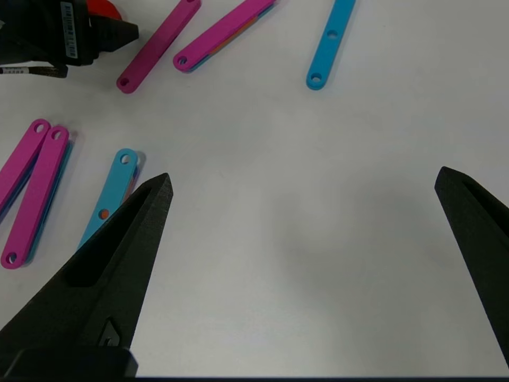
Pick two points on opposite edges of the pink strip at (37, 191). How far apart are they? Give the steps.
Real size ≈ 12.8 cm
Opposite edges: (10, 268), (61, 126)
Size in pixels = √((61 − 10)² + (268 − 126)²) = 151 px
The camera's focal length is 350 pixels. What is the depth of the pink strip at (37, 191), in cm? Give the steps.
Distance = focal length × real size ÷ size in pixels = 350 × 12.8 ÷ 151 = 29.7 cm
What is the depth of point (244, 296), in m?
0.27
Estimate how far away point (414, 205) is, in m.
0.28
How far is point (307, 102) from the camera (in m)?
0.31
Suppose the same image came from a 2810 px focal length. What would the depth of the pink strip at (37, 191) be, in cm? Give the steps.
Distance = focal length × real size ÷ size in pixels = 2810 × 12.8 ÷ 151 = 238.2 cm
